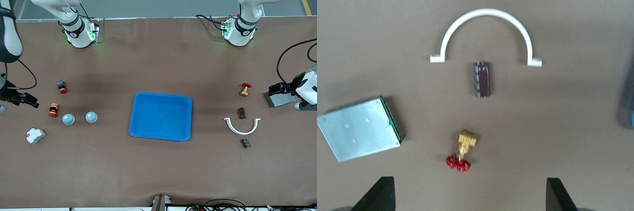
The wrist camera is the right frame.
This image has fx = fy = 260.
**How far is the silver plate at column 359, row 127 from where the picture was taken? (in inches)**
18.6 in

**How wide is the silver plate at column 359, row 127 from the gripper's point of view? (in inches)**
5.3 in

